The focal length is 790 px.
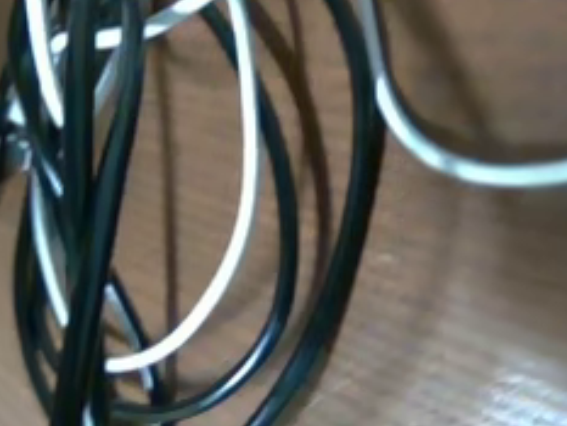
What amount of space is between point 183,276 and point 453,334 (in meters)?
0.074

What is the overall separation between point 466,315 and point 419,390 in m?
0.018

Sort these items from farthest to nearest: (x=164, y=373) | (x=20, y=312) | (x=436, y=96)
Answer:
(x=20, y=312)
(x=164, y=373)
(x=436, y=96)

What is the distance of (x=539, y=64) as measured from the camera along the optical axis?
136 mm

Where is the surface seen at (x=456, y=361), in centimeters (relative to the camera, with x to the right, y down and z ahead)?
(3.2, 2.7, 14.3)

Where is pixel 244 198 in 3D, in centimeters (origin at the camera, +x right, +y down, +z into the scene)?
(-0.8, -0.3, 16.6)

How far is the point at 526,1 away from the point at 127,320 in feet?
0.401

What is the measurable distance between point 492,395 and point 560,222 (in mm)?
32

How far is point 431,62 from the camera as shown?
150 millimetres

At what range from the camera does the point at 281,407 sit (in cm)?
16.0

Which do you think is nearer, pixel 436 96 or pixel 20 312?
pixel 436 96

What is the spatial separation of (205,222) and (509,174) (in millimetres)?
79

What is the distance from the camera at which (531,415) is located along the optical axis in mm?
132

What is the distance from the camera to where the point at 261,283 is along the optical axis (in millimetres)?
176

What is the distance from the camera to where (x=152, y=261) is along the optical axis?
7.91 inches

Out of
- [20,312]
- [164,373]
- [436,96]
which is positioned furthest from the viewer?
[20,312]

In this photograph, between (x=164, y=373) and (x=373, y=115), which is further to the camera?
(x=164, y=373)

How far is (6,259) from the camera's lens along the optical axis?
0.248m

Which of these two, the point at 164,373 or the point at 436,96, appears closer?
the point at 436,96

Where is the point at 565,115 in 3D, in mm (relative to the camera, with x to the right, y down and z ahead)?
(47, -16, 133)

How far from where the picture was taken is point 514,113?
0.139m

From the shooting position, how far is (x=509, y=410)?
5.32 inches

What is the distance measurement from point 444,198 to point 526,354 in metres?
0.032
